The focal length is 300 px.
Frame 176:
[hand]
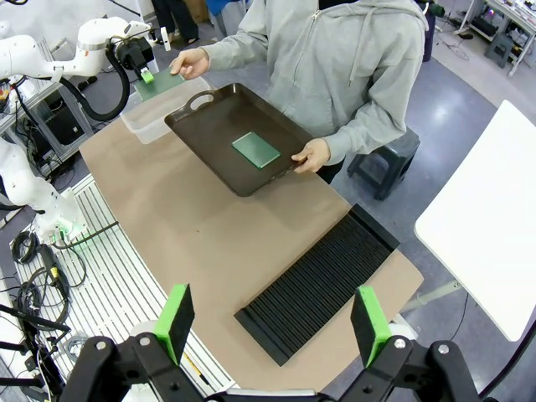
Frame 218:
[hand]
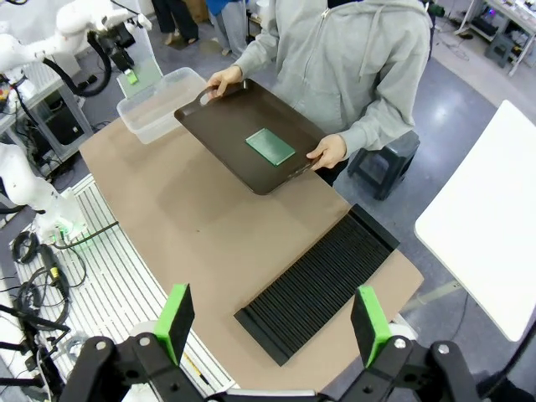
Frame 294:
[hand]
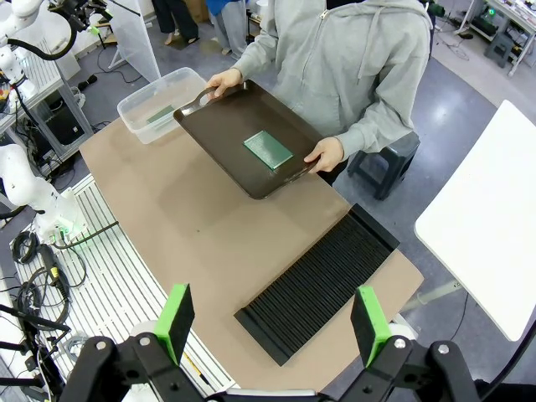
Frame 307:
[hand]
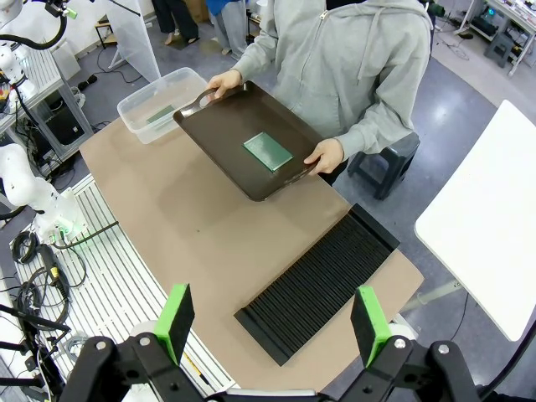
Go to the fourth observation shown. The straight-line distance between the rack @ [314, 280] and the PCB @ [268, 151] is 370 mm.
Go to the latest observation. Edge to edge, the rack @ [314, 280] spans 178 mm.
